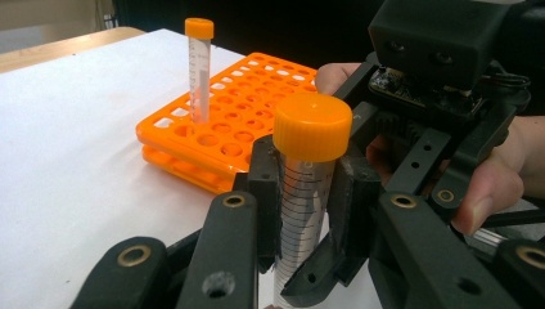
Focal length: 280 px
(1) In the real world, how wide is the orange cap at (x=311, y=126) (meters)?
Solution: Best guess: 0.022 m.
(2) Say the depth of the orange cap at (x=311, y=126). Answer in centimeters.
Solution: The orange cap at (x=311, y=126) sits about 7.7 cm away.
